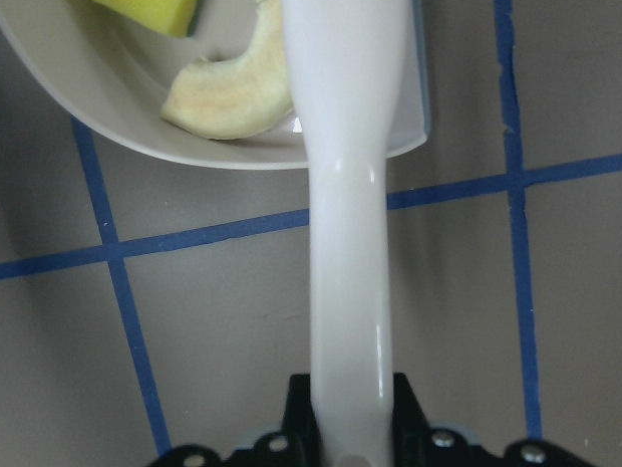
- what is distance of the point at (528, 313) to the camera
- 28.3 cm.
- what is distance of the point at (232, 429) to the camera
- 30.2 cm.
- what is distance of the point at (476, 423) to the camera
- 30.0 cm.
- what is distance of the point at (270, 304) to the camera
- 28.3 cm.
- what is distance of the point at (126, 273) to the camera
- 28.1 cm.
- what is distance of the point at (28, 439) to the camera
- 30.4 cm.
- How far is the point at (126, 273) to the point at (28, 439)?
- ~13.5 cm
